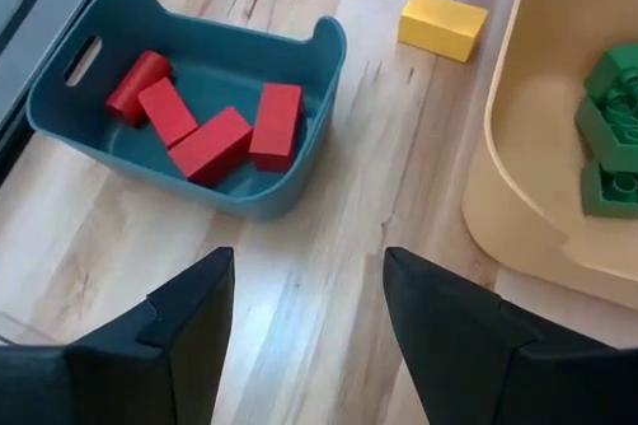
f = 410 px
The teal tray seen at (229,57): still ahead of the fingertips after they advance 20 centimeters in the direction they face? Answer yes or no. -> Yes.
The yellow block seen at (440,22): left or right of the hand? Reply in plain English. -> Right, no doubt.
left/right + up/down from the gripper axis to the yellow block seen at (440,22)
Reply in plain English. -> It's 12.1 centimeters to the right and 7.6 centimeters up.
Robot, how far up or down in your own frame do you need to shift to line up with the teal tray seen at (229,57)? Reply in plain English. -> Moving 4.9 centimeters up aligns it.
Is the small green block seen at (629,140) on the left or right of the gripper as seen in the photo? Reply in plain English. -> My answer: right.
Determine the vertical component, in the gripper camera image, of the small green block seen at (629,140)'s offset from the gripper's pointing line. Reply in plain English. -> 0.5 centimeters up.
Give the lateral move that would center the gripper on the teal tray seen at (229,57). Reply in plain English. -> That's 4.6 centimeters to the left.
